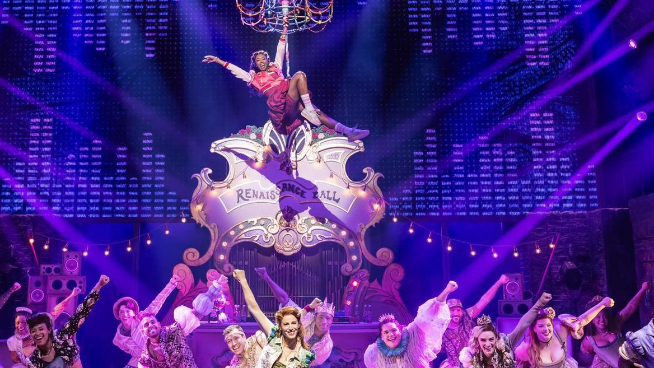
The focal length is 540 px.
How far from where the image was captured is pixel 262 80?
7100 mm

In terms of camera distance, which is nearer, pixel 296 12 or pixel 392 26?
pixel 296 12

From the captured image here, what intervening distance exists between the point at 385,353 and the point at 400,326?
2143 millimetres

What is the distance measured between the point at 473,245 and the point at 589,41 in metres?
3.86

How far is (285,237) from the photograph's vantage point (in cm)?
853

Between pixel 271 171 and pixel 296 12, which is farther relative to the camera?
pixel 271 171

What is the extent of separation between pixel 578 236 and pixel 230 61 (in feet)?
21.2

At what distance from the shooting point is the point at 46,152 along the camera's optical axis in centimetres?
881

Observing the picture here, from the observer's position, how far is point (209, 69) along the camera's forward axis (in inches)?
375

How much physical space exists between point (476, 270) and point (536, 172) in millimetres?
1895

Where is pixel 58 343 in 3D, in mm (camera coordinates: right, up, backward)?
(-2277, -1346, -4290)

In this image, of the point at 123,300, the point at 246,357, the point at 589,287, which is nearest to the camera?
the point at 246,357

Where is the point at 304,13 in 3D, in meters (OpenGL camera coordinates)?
(-0.37, 2.59, -8.38)

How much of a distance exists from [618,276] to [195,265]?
643 centimetres

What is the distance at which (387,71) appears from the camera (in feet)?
31.8

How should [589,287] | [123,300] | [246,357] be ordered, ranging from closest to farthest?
[246,357] → [123,300] → [589,287]

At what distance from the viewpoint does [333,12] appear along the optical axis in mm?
10015

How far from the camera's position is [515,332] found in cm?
462

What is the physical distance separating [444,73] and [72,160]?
21.5ft

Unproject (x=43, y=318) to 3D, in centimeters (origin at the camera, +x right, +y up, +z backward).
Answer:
(-237, -113, -423)

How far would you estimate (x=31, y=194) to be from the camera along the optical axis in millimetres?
8577

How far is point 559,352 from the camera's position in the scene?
19.1 ft

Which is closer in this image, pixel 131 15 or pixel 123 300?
pixel 123 300
